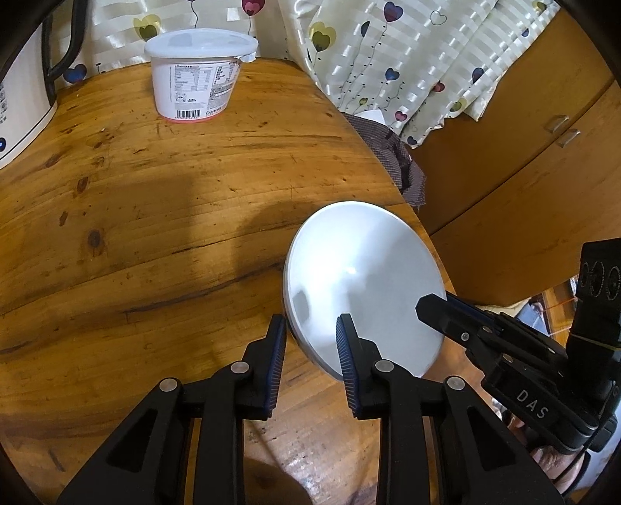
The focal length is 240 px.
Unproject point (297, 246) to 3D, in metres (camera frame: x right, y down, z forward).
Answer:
(-0.006, -0.007, 0.124)

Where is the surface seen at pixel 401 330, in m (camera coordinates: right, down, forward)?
(0.064, 0.048, 0.151)

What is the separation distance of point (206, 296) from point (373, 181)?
0.220 metres

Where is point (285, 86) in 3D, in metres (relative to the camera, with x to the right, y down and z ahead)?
(-0.036, -0.271, 0.298)

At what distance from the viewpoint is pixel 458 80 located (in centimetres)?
45.3

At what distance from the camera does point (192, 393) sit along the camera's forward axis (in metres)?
0.065

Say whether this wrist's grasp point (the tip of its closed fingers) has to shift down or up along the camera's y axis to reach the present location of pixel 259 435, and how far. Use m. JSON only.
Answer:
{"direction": "down", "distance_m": 0.078}

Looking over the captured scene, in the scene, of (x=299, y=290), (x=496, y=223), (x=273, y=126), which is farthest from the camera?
(x=496, y=223)

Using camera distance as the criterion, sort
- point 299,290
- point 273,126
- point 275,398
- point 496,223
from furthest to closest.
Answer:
point 496,223
point 273,126
point 299,290
point 275,398

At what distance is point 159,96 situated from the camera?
16.4cm

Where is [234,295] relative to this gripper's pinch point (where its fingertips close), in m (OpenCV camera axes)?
(-0.050, -0.011, 0.024)

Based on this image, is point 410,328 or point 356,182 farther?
point 356,182

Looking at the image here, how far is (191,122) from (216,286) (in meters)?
0.182

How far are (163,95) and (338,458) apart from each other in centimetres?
35.3

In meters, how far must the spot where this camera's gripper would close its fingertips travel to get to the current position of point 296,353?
0.038

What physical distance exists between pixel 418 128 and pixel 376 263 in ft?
2.469

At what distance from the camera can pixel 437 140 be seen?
2.305ft

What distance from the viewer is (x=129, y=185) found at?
5.94 inches

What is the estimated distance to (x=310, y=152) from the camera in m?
0.243

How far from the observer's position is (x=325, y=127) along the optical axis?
0.912ft

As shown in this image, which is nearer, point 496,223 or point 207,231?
point 207,231

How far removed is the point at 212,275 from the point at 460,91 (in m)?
0.809

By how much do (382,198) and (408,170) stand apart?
1.396ft

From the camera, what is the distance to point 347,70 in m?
0.425

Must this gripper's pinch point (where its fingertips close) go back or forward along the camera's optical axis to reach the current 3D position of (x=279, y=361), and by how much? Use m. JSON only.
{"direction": "back", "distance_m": 0.039}

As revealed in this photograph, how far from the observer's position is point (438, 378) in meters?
0.190

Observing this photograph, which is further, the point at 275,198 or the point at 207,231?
the point at 275,198
